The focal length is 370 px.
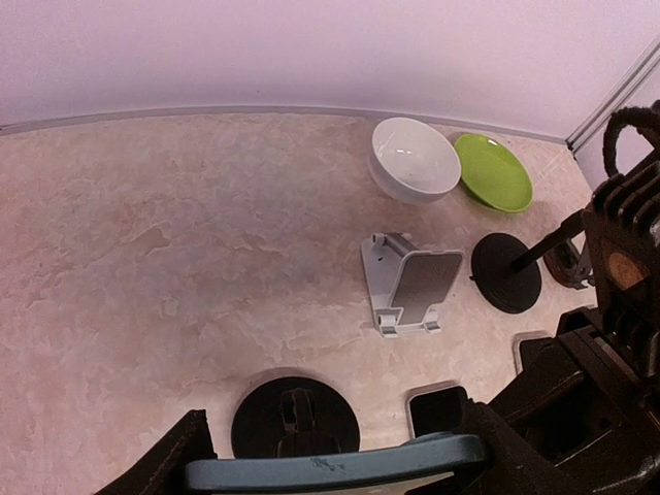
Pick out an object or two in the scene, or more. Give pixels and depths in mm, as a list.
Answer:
- white desk stand (410, 290): 332 mm
- green plate (493, 171): 523 mm
- black round-based stand (506, 271): 433 mm
- white bowl (415, 157): 465 mm

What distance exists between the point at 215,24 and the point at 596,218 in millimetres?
447

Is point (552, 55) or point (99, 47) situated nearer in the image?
point (99, 47)

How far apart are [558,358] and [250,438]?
264mm

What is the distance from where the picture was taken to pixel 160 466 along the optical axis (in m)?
0.062

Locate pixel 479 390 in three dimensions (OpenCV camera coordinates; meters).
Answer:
(0.165, 0.159, 0.364)

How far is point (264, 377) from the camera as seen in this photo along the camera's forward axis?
12.70 inches

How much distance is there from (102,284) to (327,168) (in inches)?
11.76

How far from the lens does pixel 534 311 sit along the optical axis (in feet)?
1.417

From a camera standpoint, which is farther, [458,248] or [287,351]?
[458,248]

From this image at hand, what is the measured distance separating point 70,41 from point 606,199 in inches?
20.73

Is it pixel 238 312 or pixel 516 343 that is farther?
pixel 516 343

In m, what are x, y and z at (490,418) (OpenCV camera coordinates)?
(0.039, 0.042, 0.077)

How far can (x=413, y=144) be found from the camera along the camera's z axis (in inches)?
18.00

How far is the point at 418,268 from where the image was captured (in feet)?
1.038

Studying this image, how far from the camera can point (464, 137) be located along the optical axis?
1.732ft

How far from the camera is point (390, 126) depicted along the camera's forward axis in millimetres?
433

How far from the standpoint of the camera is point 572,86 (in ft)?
1.778
